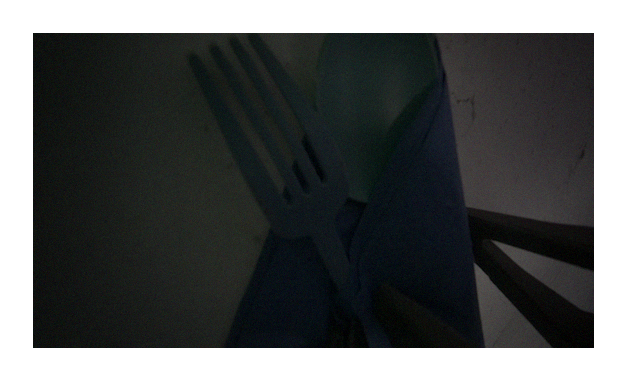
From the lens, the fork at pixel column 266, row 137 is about 6.4 centimeters away.
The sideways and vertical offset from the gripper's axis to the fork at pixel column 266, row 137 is 1.9 centimeters left and 6.9 centimeters up.
